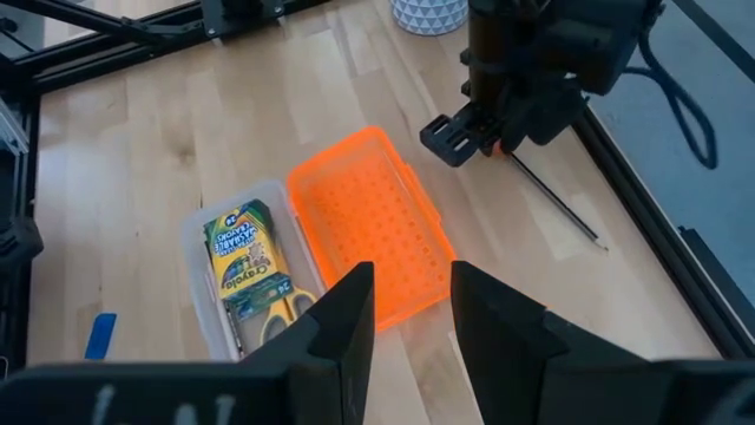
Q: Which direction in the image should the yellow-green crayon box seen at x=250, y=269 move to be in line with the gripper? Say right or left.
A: Right
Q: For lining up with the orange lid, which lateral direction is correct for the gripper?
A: Left
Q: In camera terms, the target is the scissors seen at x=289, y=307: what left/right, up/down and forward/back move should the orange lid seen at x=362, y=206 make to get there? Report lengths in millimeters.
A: Left by 79 millimeters, down by 112 millimeters and back by 38 millimeters
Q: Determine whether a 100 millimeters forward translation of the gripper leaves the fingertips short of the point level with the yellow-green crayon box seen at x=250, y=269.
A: Yes
